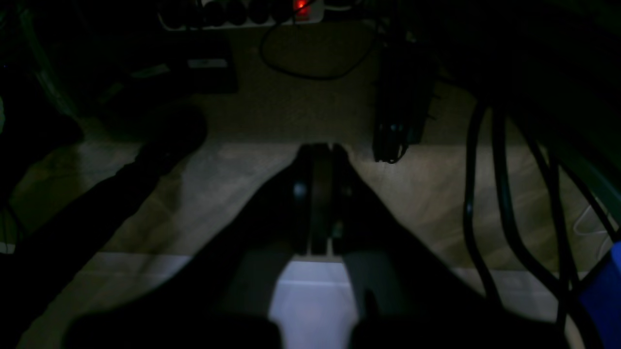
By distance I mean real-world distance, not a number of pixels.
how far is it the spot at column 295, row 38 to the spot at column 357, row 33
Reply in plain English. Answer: Straight-line distance, the spot at column 295, row 38 to the spot at column 357, row 33: 13 cm.
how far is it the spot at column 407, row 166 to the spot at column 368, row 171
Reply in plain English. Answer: Straight-line distance, the spot at column 407, row 166 to the spot at column 368, row 171: 10 cm.
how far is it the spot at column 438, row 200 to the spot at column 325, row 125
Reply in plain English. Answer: Straight-line distance, the spot at column 438, row 200 to the spot at column 325, row 125: 41 cm.
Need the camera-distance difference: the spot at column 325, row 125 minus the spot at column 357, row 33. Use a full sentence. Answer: The range offset of the spot at column 325, row 125 beyond the spot at column 357, row 33 is 13 cm.
